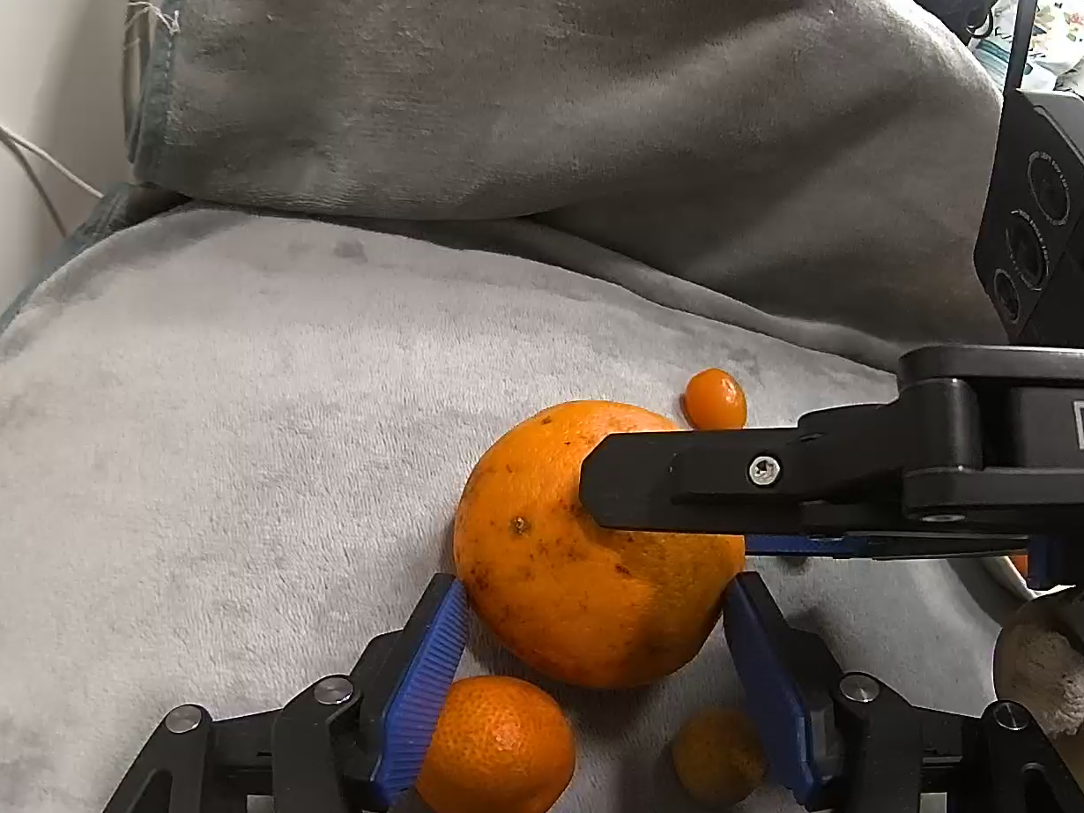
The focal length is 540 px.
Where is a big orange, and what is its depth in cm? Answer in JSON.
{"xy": [599, 607], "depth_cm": 10.7}
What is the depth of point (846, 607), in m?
0.181
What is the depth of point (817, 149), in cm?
21.6
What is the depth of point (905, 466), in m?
0.060
